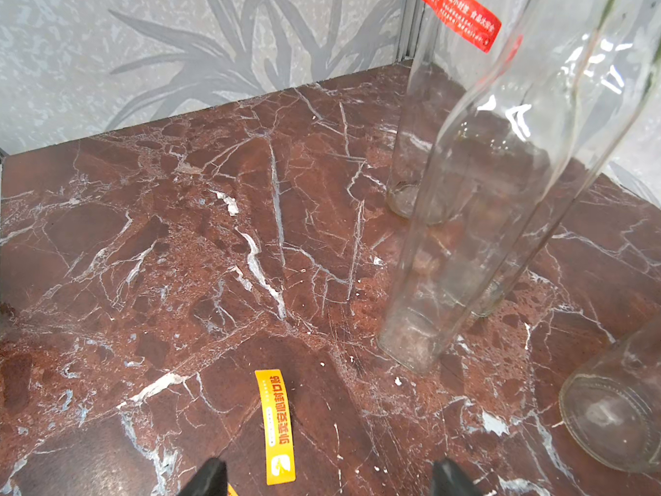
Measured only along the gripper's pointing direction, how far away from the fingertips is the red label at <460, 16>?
9.0 in in the pointing direction.

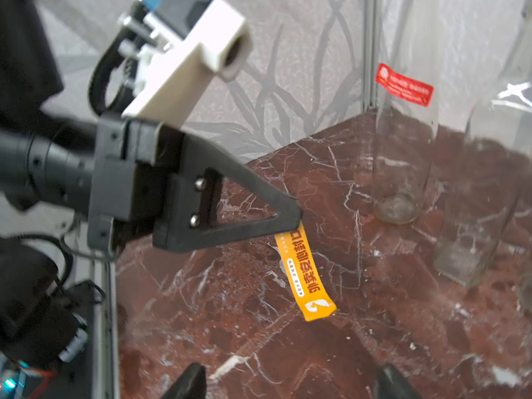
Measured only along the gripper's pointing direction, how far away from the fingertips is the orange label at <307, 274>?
3.2 in in the pointing direction.

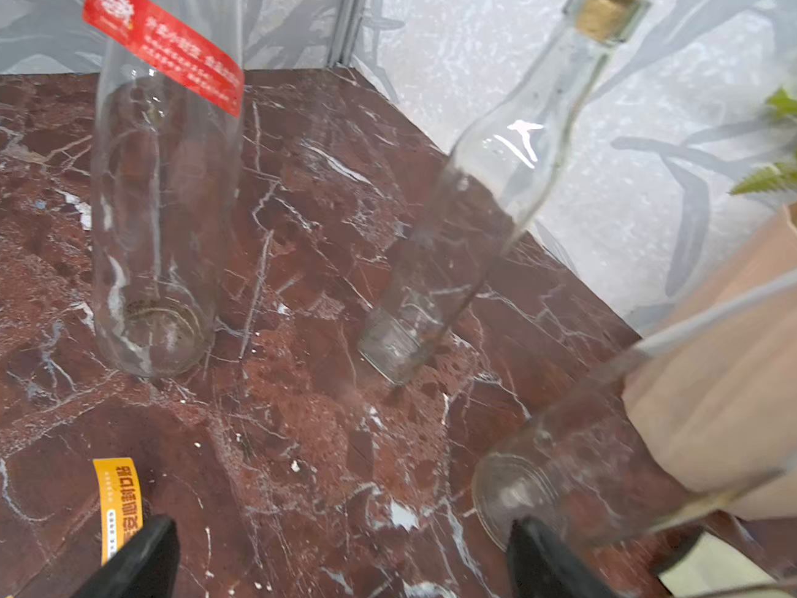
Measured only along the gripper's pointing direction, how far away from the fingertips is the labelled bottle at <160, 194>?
5.6 in in the pointing direction.

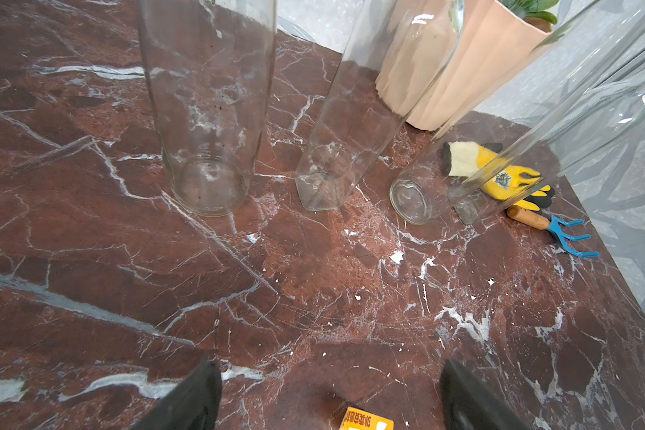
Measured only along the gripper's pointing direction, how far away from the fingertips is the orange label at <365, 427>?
2.5 in in the pointing direction.

